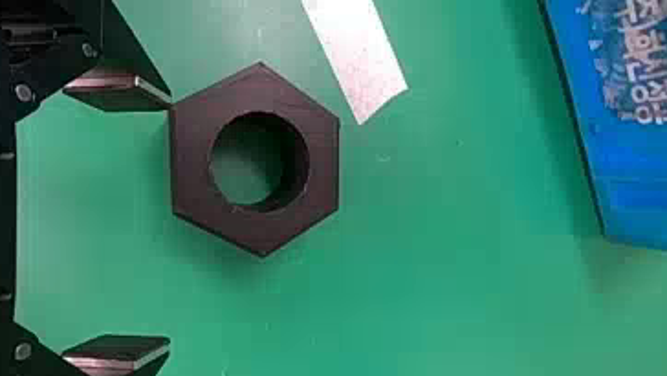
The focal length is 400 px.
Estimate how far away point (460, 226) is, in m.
0.325
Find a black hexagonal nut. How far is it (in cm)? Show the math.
Pixel: (255, 96)
Opposite edges: (254, 65), (254, 254)
Span in pixels = 254 - 65 = 189 px
Real span ≈ 9.3 cm
Distance = focal length · real span / span in pixels = 400 · 9.3 / 189 = 19.7 cm
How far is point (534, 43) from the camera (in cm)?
33.2
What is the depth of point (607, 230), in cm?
39.0
